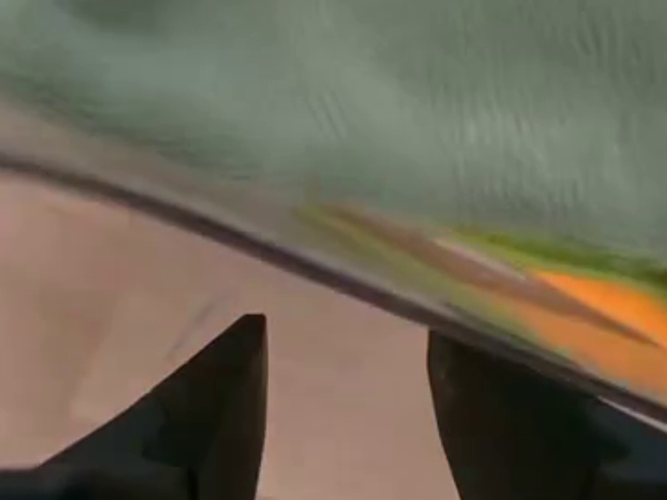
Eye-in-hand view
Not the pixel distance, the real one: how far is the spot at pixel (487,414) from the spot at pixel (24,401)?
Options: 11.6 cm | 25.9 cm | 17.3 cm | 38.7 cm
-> 11.6 cm
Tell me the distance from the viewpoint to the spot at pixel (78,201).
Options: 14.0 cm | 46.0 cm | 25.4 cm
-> 14.0 cm
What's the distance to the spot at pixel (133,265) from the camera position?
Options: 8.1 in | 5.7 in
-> 5.7 in
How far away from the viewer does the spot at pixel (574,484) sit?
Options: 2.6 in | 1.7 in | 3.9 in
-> 2.6 in
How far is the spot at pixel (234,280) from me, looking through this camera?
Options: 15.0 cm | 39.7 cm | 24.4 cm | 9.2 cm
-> 15.0 cm
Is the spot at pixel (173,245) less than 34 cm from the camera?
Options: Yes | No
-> Yes
